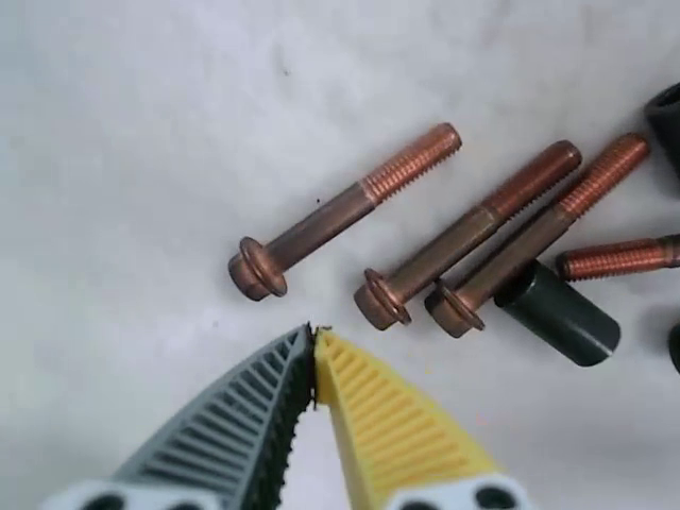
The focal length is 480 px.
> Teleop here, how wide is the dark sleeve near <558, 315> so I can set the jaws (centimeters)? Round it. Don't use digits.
Two centimetres.
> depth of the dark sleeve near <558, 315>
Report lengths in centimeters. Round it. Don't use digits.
Fourteen centimetres.
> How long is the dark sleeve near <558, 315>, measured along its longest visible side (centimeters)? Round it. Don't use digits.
Four centimetres.
